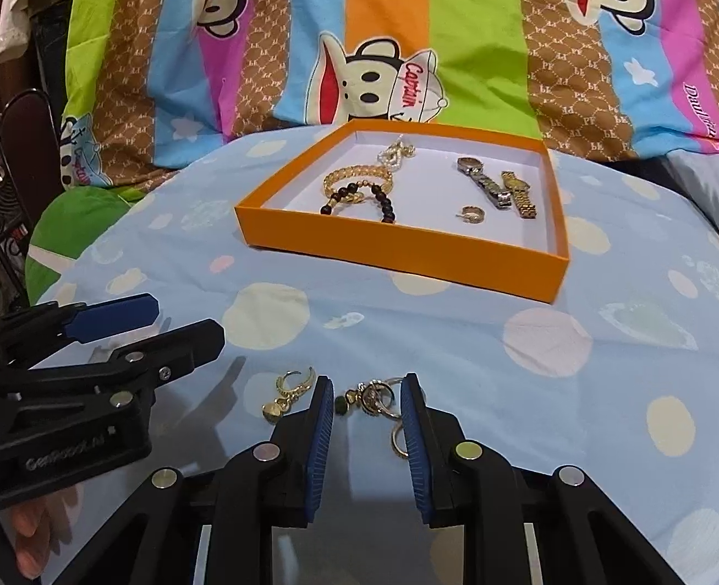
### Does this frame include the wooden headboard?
no

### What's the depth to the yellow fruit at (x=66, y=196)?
I don't see the yellow fruit anywhere in the frame.

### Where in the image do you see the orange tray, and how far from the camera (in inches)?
(x=399, y=258), 7.5 inches

